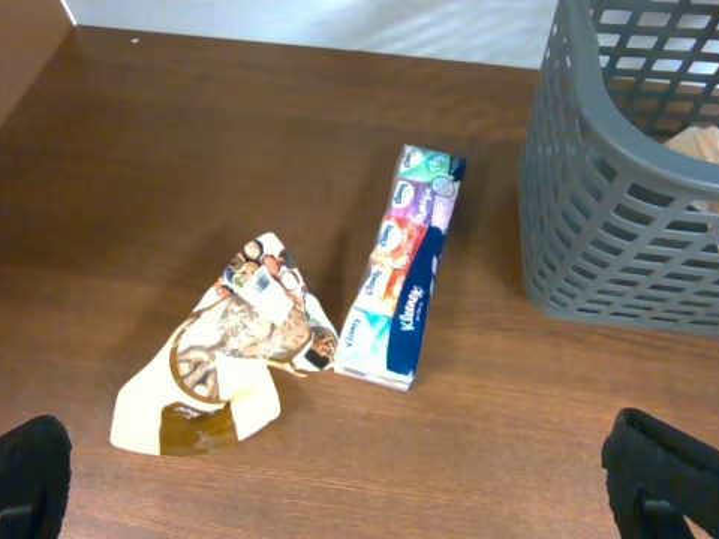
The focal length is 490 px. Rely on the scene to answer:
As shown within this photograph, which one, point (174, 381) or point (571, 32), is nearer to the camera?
point (571, 32)

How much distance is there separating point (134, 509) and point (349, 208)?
1.224 feet

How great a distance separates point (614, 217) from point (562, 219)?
0.190ft

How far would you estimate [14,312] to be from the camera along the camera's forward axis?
20.23 inches

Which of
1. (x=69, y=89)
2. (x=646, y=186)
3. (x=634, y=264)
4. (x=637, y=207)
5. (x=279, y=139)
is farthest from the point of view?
(x=69, y=89)

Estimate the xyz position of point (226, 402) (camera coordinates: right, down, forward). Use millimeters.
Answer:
(-119, 119, 435)

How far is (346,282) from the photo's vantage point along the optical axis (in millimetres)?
531

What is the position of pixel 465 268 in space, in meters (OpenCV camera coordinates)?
(0.117, -0.001, 0.540)

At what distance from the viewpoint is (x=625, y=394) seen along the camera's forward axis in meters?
0.471

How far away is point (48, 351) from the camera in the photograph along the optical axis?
0.492m

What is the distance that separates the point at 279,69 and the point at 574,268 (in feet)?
1.662

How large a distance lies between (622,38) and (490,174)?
19.6 cm

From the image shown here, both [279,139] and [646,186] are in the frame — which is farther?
[279,139]

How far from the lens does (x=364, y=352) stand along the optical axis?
1.420ft

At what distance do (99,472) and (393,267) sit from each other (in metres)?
0.328

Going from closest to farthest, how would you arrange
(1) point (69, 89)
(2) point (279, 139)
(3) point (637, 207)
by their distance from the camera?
(3) point (637, 207), (2) point (279, 139), (1) point (69, 89)

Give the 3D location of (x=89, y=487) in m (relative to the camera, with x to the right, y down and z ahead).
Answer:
(-0.241, 0.195, 0.429)

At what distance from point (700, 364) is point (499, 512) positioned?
258mm

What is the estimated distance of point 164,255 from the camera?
0.549 m

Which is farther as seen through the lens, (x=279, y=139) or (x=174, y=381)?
(x=279, y=139)

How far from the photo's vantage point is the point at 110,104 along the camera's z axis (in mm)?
669

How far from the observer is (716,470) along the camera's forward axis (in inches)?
2.78

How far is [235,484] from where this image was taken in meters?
0.431
